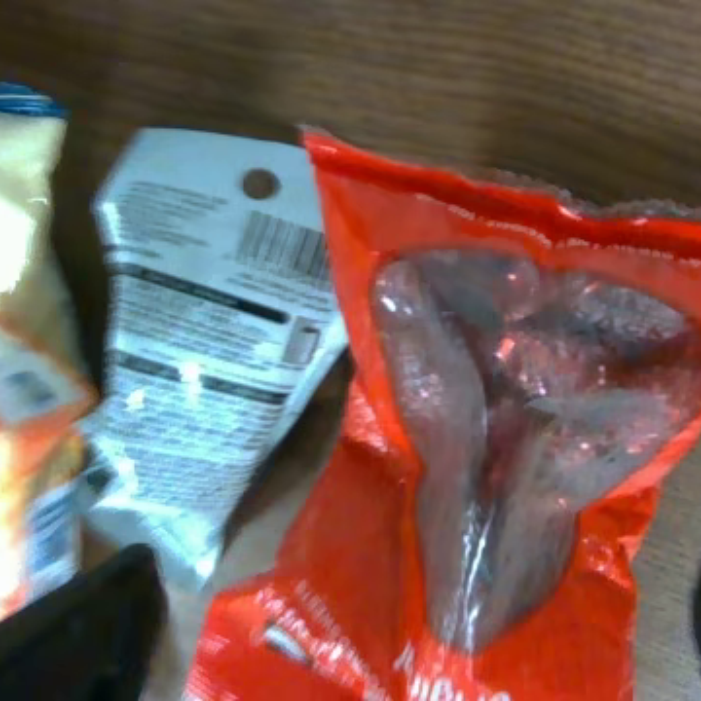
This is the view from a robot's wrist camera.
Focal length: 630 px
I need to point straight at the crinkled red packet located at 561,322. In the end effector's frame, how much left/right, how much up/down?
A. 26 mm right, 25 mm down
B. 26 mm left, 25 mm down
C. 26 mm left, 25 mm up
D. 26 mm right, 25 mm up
D
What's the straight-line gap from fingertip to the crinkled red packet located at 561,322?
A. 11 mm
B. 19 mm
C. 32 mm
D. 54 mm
D
